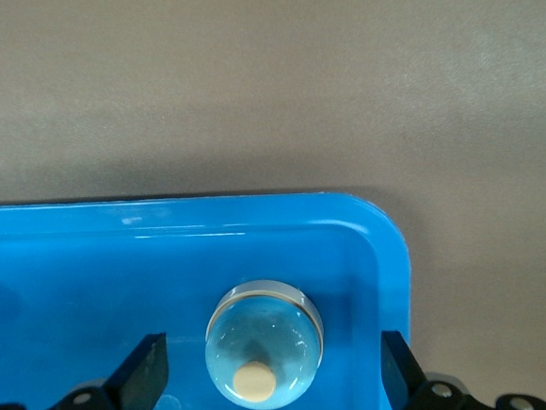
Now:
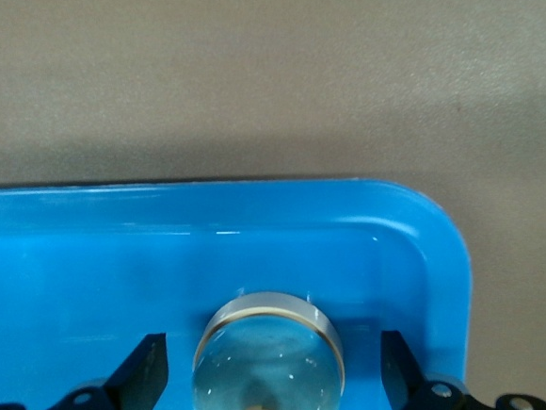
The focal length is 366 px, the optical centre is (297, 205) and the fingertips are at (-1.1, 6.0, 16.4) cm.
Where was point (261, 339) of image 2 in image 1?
[257, 313]
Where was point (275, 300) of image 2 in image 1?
[268, 285]
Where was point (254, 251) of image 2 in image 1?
[251, 247]
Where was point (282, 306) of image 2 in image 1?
[273, 289]
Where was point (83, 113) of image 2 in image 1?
[121, 145]
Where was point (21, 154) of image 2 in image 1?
[74, 175]
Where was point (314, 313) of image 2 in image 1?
[298, 295]
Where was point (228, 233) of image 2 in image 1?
[231, 234]
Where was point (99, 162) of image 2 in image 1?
[133, 181]
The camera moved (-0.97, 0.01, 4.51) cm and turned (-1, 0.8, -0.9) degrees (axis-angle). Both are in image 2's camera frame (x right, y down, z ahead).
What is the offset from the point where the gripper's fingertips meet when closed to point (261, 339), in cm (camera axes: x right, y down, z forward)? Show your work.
In image 1: (257, 313)
Lens distortion: small
With the camera's turn undone = (257, 313) rotated by (1, -0.8, 0.9) degrees = (250, 306)
Shift in y = 306 − 339 = -33 px
Pixels from centre = 306 − 205 = 101 px
Depth = (focal length × move down − pixels from centre × move ahead) / shift = (366 × 0.01 − 101 × 4.51) / (-33) = (3.66 − 455.51) / (-33) = -451.85 / (-33) = 13.7 cm
Right of the camera = (x − centre x) × depth / focal length = (261 − 297) × 13.7 / 366 = -1.3 cm
Down from the camera = (y − centre y) × depth / focal length = (339 − 205) × 13.7 / 366 = 5.0 cm
From the fingertips = (right, down, depth) − fingertips = (-1.3, 5.0, 13.7) − (-1.1, 6.0, 16.4) = (-0.2, -1.0, -2.7) cm
If I closed now, would that point be between the fingertips? maybe
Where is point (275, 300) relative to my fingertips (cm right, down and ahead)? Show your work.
In image 1: (268, 285)
Lens distortion: small
With the camera's turn undone = (268, 285) rotated by (1, -0.8, 0.9) degrees = (262, 278)
Shift in y = 278 − 300 = -22 px
Pixels from centre = 278 − 205 = 73 px
Depth = (focal length × move down − pixels from centre × move ahead) / shift = (366 × 0.01 − 73 × 4.51) / (-22) = (3.66 − 329.23) / (-22) = -325.57 / (-22) = 14.8 cm
Right of the camera = (x − centre x) × depth / focal length = (275 − 297) × 14.8 / 366 = -0.9 cm
Down from the camera = (y − centre y) × depth / focal length = (300 − 205) × 14.8 / 366 = 3.8 cm
From the fingertips = (right, down, depth) − fingertips = (-0.9, 3.8, 14.8) − (-1.1, 6.0, 16.4) = (0.2, -2.2, -1.6) cm
If I closed now, would that point be between the fingertips? no
